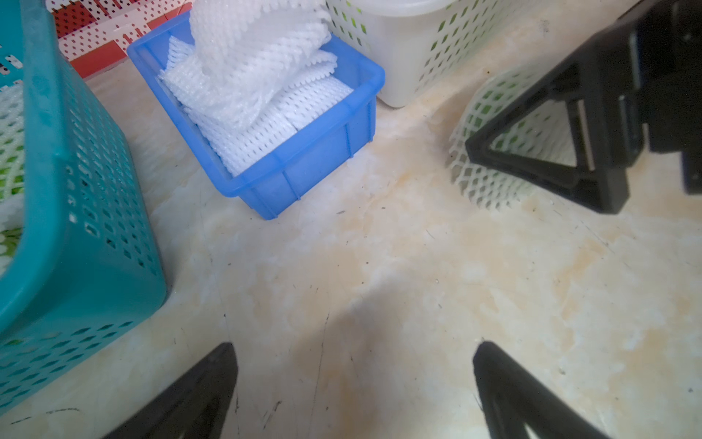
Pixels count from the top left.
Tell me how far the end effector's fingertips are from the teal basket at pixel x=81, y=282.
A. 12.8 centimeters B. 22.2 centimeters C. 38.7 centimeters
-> A
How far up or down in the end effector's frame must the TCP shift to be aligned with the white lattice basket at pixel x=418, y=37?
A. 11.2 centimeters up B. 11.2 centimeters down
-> A
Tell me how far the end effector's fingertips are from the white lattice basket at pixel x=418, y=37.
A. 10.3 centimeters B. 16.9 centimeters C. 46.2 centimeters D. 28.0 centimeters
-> B
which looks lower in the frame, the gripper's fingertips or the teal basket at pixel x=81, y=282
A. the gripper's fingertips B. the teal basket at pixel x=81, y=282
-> A
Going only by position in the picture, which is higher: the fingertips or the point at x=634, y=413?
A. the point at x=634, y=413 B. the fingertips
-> B
